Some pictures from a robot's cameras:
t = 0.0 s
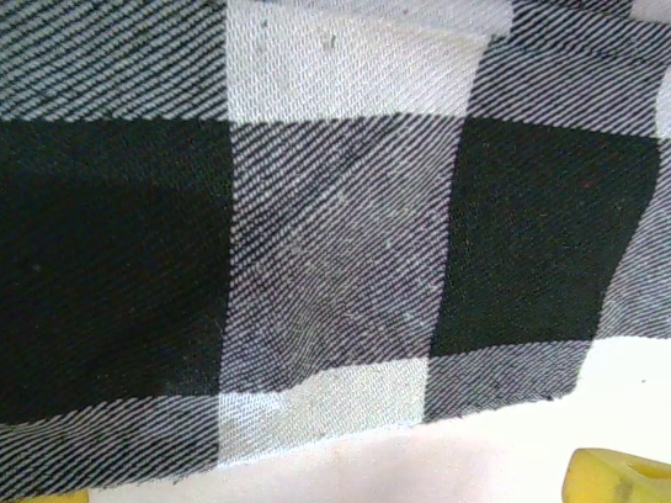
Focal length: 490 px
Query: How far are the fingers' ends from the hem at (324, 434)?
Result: Around 16 millimetres, I'd say.
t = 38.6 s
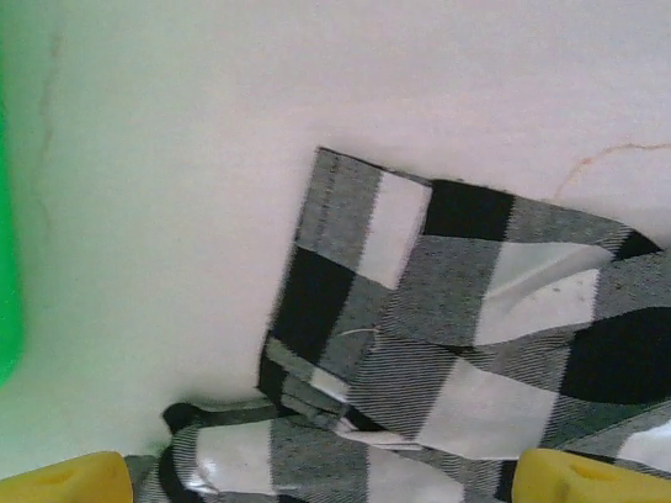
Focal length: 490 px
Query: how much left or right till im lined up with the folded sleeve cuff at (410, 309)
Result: 33 millimetres to the right to line up with the folded sleeve cuff at (410, 309).
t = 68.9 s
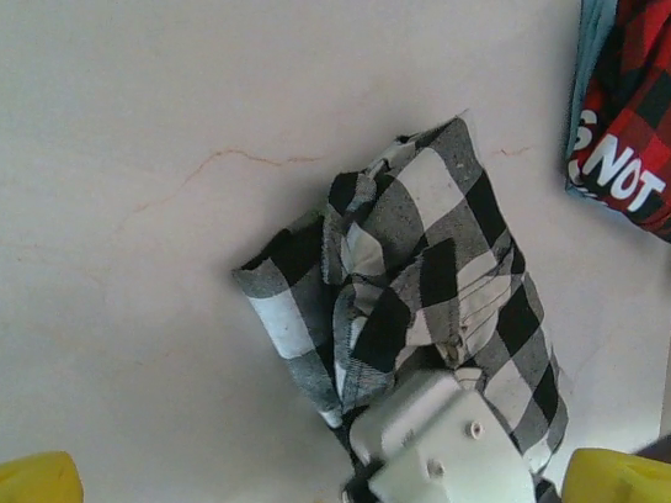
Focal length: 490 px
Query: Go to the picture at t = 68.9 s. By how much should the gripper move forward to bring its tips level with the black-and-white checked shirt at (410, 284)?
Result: Approximately 155 millimetres.
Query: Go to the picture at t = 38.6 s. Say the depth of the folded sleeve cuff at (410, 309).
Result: 173 millimetres, roughly.
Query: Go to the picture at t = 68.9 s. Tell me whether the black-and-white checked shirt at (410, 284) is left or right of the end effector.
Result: Right, judging by the image.
